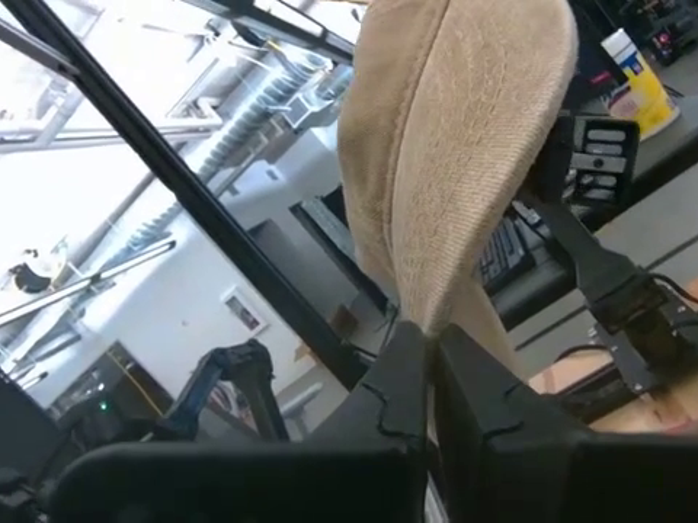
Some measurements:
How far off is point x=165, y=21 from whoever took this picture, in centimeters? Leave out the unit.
337.6
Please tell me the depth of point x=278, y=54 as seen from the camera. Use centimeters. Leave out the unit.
440.0
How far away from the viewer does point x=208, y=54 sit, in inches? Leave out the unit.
155.3
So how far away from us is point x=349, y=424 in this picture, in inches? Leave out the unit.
2.4
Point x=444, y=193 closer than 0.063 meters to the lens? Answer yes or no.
no
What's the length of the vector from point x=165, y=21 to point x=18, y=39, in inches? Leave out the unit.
127.2
